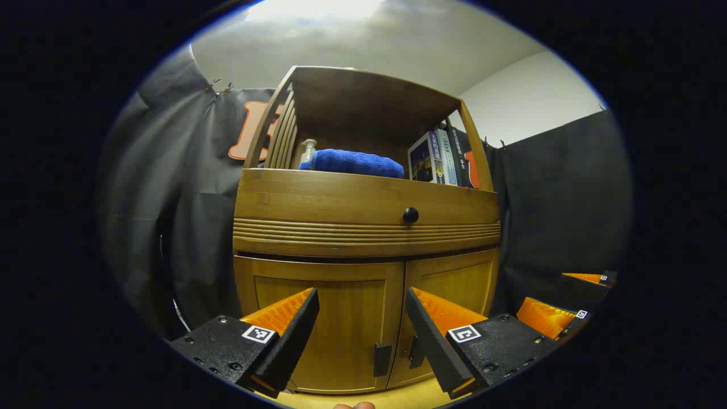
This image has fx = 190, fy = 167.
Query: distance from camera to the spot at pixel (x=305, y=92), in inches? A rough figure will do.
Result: 18 in or so.
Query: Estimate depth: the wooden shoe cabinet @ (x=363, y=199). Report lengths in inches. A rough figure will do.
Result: Around 10 in.
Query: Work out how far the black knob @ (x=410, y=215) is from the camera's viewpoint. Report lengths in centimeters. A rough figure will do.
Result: Its depth is about 26 cm.
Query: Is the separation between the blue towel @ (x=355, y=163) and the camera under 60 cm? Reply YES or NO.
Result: YES
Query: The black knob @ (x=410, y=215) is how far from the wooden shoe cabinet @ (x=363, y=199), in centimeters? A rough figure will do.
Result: It's about 7 cm.
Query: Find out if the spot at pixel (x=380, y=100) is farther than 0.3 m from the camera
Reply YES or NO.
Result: YES
